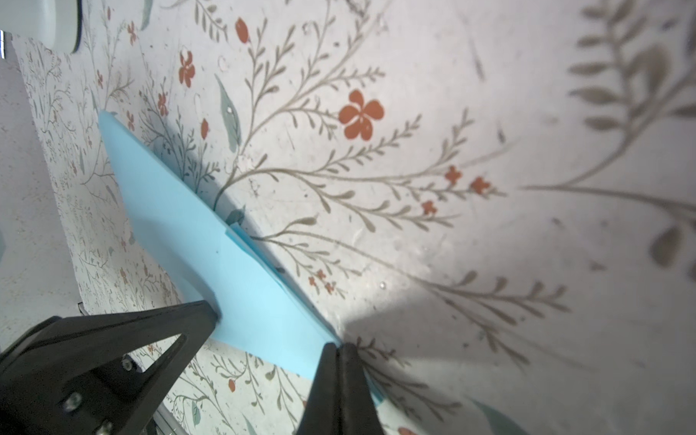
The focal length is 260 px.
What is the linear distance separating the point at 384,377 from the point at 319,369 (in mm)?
26

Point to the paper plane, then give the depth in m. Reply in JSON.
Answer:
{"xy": [198, 234], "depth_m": 0.139}

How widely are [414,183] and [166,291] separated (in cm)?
22.0

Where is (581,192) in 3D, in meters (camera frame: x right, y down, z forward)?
(0.046, -0.005, 0.052)

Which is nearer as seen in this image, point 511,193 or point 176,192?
point 511,193

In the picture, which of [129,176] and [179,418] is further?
[179,418]

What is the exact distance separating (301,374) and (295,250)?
5.6 cm

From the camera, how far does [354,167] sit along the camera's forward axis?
0.080 meters

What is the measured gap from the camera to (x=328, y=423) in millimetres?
61

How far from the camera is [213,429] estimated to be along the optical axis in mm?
201

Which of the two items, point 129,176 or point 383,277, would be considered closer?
point 383,277

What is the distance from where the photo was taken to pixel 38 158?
48.1 cm

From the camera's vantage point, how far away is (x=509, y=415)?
0.069 m

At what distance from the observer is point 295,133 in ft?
0.301

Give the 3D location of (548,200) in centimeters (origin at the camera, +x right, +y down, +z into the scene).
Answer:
(4.2, -0.3, 5.5)

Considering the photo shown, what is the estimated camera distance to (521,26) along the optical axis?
0.051 m

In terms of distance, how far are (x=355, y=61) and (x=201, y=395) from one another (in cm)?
24.7

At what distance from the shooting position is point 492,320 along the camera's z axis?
0.218 feet
